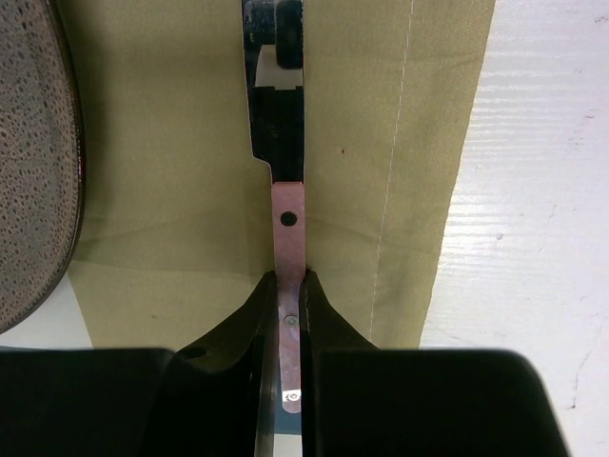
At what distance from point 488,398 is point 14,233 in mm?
163

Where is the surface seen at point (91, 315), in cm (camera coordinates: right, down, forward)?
(-9.6, 3.8, 16.7)

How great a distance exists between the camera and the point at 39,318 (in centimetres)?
16.9

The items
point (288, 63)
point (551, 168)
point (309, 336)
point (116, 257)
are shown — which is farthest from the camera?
point (116, 257)

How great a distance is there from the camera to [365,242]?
0.468 ft

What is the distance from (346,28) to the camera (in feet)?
0.352

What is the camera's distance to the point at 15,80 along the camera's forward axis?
0.110m

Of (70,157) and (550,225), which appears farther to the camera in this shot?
(550,225)

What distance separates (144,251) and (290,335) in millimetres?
90

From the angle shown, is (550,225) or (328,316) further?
(550,225)

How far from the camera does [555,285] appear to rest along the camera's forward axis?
0.500 ft

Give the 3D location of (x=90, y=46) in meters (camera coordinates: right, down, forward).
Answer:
(-0.065, -0.056, 0.112)

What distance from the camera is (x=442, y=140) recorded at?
0.122 m

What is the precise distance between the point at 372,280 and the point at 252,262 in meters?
0.048

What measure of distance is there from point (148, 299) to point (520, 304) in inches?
6.24

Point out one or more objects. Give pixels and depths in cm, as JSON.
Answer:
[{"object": "plate", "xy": [33, 162], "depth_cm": 12.2}, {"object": "placemat", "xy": [181, 190], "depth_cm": 13.5}, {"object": "knife", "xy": [288, 221], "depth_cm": 12.9}]

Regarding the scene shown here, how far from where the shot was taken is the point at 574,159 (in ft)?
0.411

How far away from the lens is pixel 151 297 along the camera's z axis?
16.0cm
